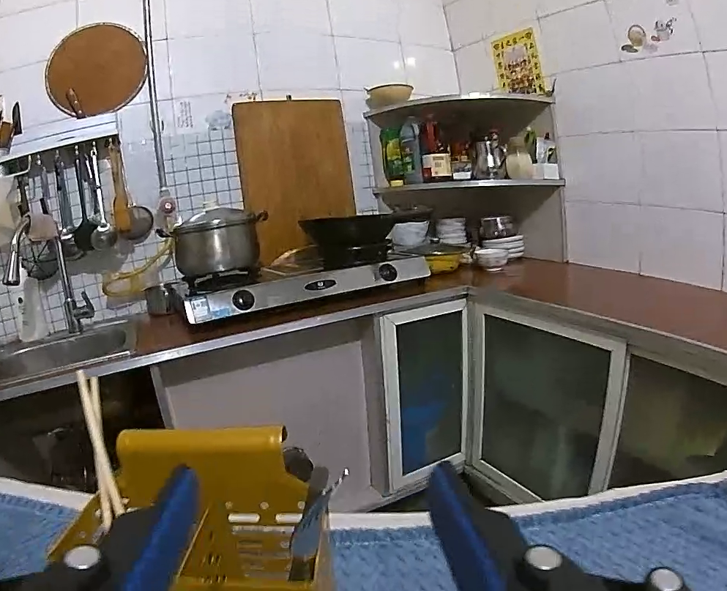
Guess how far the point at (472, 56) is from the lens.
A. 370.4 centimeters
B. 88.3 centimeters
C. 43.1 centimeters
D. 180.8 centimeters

D

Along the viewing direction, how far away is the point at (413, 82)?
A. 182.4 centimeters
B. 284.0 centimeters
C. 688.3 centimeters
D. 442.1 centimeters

A

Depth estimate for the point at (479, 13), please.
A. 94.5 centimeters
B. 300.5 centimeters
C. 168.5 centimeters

C

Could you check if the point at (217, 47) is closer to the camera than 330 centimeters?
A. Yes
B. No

A

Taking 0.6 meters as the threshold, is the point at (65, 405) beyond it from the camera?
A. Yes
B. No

A

